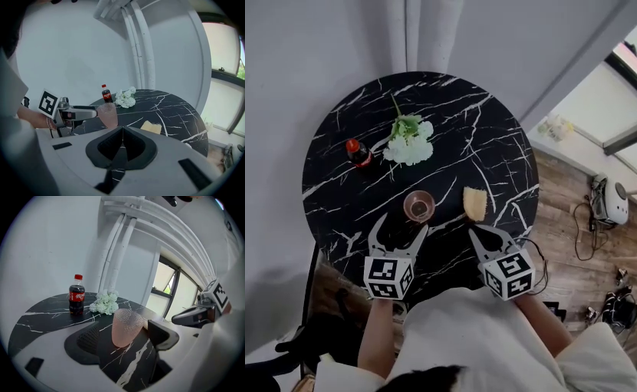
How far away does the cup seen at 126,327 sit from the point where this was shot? I'd estimate 103mm.
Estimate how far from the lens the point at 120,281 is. Somewhere near 876mm.
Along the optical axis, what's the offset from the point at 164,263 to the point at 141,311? -701mm, approximately.
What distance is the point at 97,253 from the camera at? 681mm or so.
